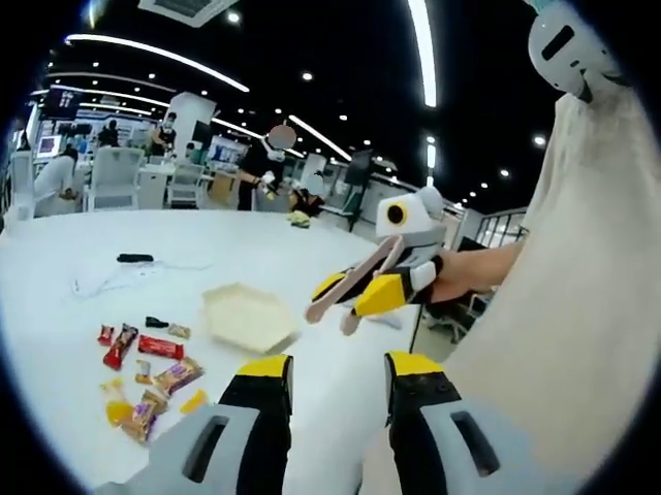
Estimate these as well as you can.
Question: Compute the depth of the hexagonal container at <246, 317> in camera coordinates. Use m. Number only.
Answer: 0.43

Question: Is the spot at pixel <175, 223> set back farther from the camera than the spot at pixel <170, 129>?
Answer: No.

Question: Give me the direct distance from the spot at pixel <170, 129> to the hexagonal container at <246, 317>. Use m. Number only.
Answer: 4.13

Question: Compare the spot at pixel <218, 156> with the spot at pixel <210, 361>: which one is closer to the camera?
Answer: spot at pixel <210, 361>

